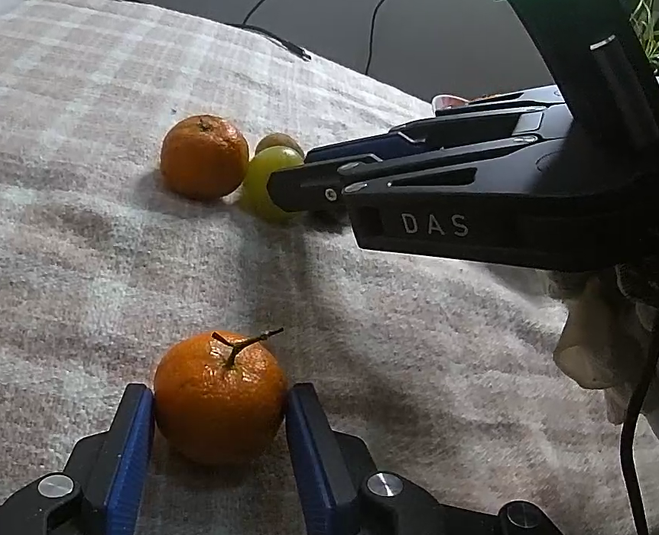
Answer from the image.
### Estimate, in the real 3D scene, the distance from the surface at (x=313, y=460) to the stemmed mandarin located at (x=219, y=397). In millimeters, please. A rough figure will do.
30 mm or so.

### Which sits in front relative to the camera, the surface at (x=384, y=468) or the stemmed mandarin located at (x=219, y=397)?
Pretty sure it's the stemmed mandarin located at (x=219, y=397).

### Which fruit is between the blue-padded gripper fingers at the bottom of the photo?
An orange citrus fruit

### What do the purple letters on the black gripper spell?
The letters are white; they spell DAS.

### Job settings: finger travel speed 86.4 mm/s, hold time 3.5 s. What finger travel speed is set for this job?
The finger travel speed is set to 86.4 mm/s.

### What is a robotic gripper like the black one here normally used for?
It is used for grasping, holding and moving objects.

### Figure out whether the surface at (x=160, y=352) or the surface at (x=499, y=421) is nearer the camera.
Should be the surface at (x=160, y=352).

